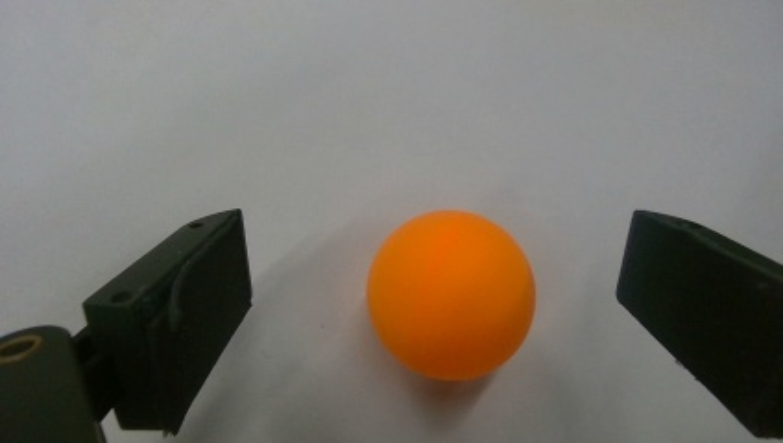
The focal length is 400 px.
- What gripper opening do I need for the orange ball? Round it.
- 0.04m
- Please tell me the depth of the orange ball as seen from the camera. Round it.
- 0.09m
